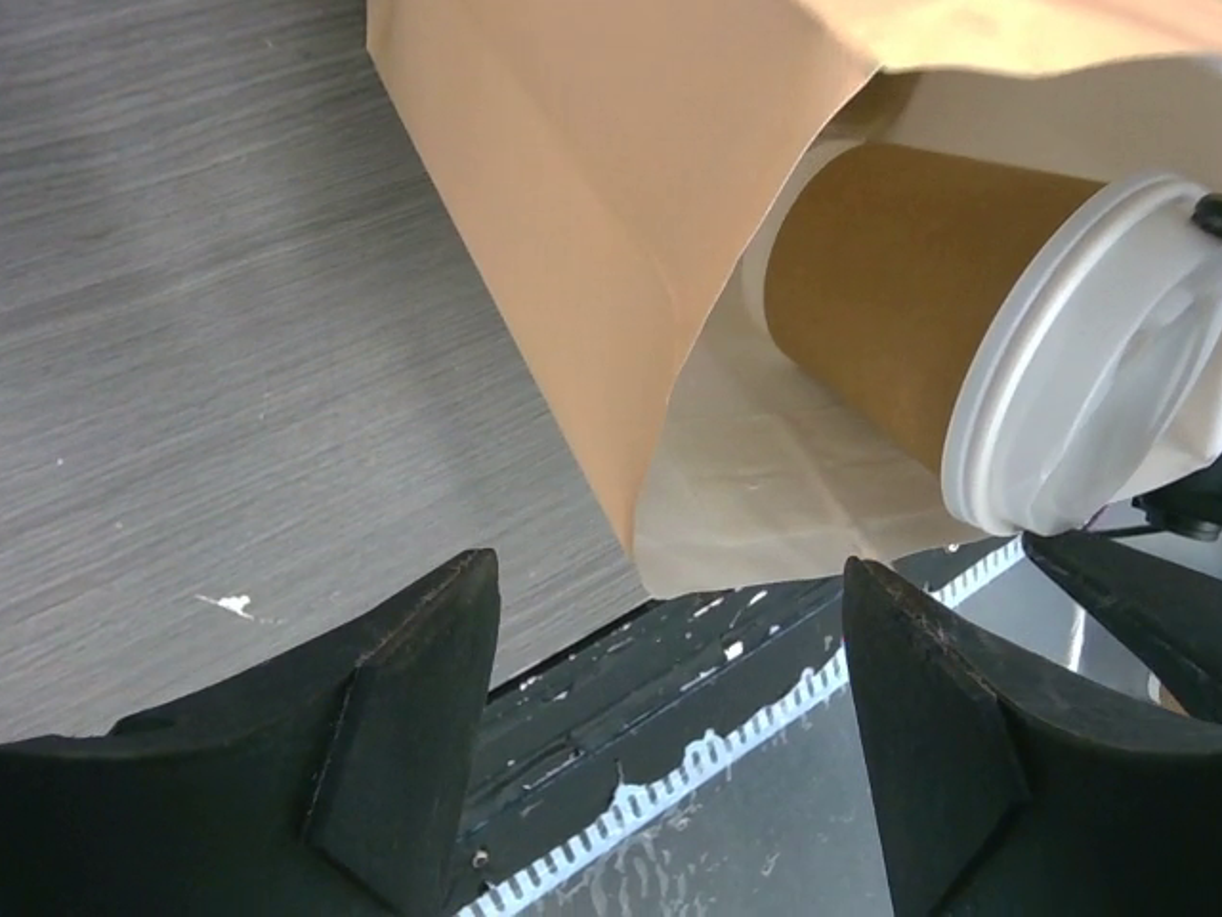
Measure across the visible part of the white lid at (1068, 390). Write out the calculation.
Physical size ≈ 8.1 cm
Edges: (981, 526), (1198, 188)
Apparent size = √((1198 − 981)² + (526 − 188)²) = 402 px
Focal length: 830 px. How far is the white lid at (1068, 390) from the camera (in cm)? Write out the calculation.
Distance = focal length × physical size / apparent size = 830 × 8.1 / 402 = 16.7 cm
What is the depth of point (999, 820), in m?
0.075
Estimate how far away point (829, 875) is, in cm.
58.2
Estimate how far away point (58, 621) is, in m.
0.309
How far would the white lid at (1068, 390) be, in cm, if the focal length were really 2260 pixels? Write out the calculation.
Distance = focal length × physical size / apparent size = 2260 × 8.1 / 402 = 45.5 cm
